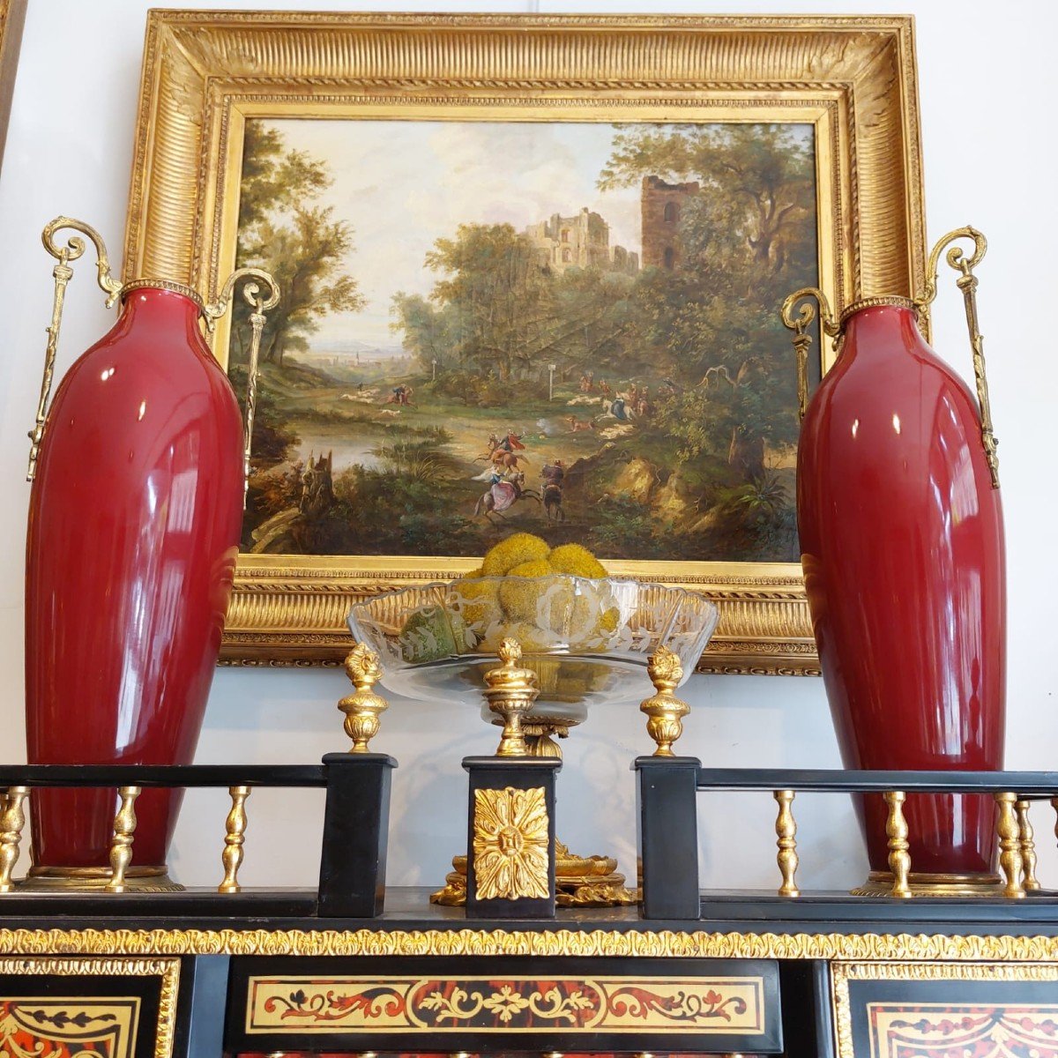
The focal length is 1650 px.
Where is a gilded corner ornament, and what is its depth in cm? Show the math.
Pixel: (665, 700)
Edge pixels: (665, 646), (665, 756)
Size in pixels = 756 − 646 = 110 px
Physical size ≈ 9.6 cm
Depth = focal length × physical size ÷ size in pixels = 1650 × 9.6 ÷ 110 = 144.0 cm
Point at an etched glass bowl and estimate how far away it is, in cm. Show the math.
Pixel: (546, 630)
Edge pixels: (355, 637), (711, 634)
Size in pixels = √((711 − 355)² + (637 − 634)²) = 356 px
Physical size ≈ 34.0 cm
Depth = focal length × physical size ÷ size in pixels = 1650 × 34.0 ÷ 356 = 157.6 cm
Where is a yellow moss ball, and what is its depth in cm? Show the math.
Pixel: (513, 554)
Edge pixels: (481, 567), (546, 540)
Size in pixels = √((546 − 481)² + (567 − 540)²) = 70 px
Physical size ≈ 6.7 cm
Depth = focal length × physical size ÷ size in pixels = 1650 × 6.7 ÷ 70 = 157.9 cm
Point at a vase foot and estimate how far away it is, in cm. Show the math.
Pixel: (99, 879)
Edge pixels: (22, 879), (183, 888)
Size in pixels = √((183 − 22)² + (888 − 879)²) = 161 px
Physical size ≈ 14.8 cm
Depth = focal length × physical size ÷ size in pixels = 1650 × 14.8 ÷ 161 = 151.7 cm
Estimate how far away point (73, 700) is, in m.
1.545
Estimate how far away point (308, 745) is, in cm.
191.5
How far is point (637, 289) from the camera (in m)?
2.064
